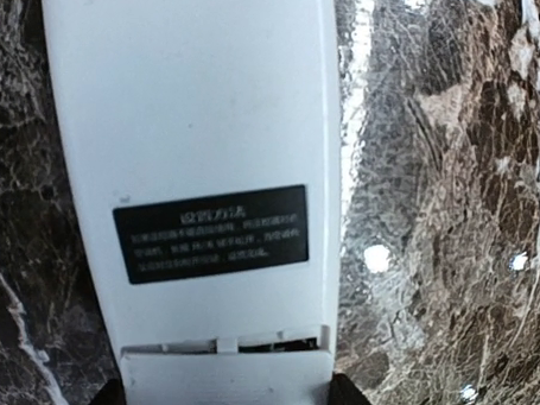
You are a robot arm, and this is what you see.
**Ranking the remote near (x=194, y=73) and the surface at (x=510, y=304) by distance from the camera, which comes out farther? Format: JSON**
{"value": "surface at (x=510, y=304)"}

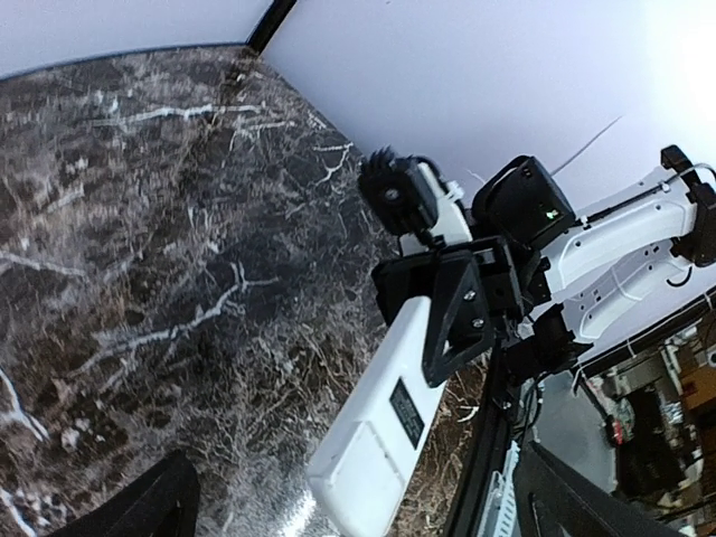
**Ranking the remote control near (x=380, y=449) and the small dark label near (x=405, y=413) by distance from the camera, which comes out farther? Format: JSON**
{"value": "small dark label"}

